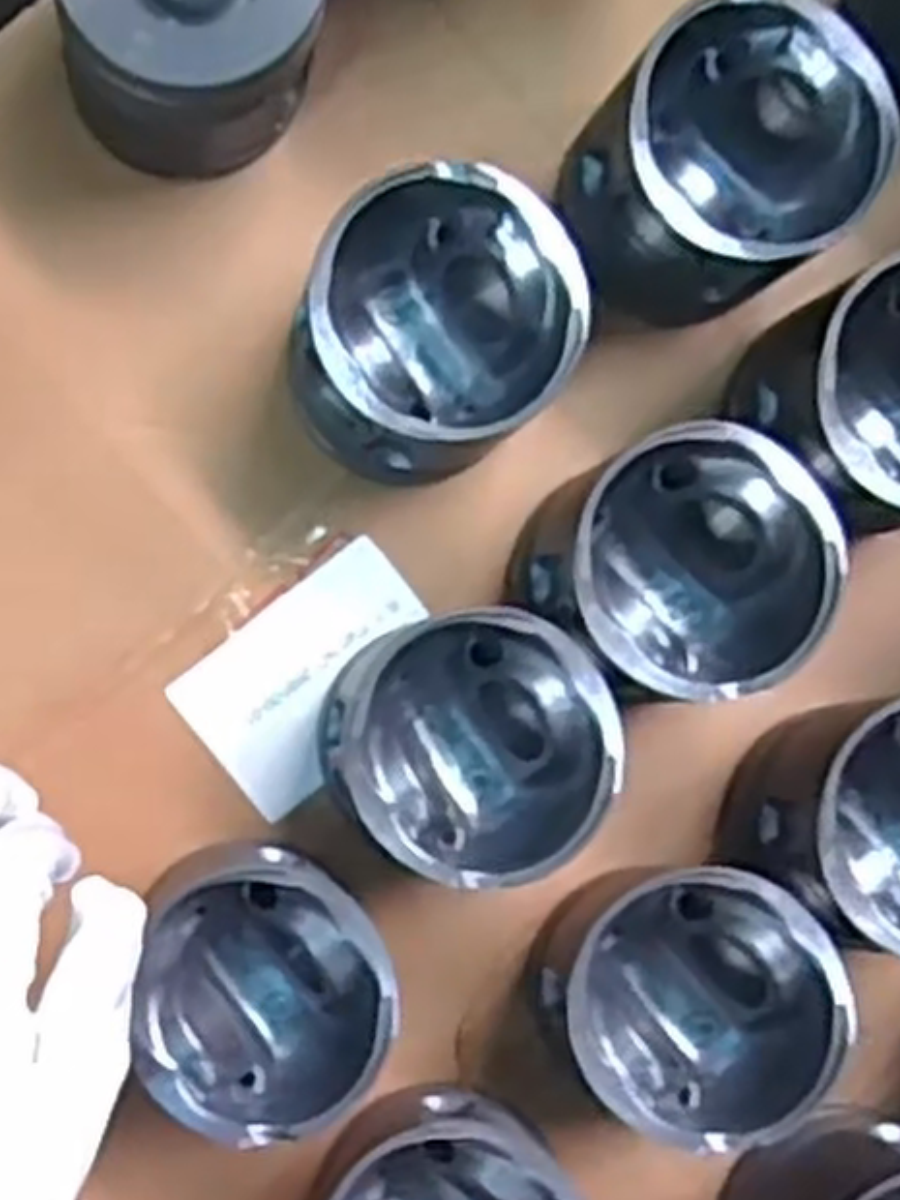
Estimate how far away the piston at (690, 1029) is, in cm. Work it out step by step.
Edges: (532, 1000), (854, 1000)
Real span ≈ 10.6 cm
Span in the image = 854 - 532 = 322 px
Focal length ≈ 1470 px
Distance from the camera = focal length * real span / span in the image = 1470 * 10.6 / 322 = 48.4 cm
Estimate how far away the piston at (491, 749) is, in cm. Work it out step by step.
Edges: (320, 749), (624, 749)
Real span ≈ 10.0 cm
Span in the image = 624 - 320 = 304 px
Distance from the camera = focal length * real span / span in the image = 1470 * 10.0 / 304 = 48.4 cm
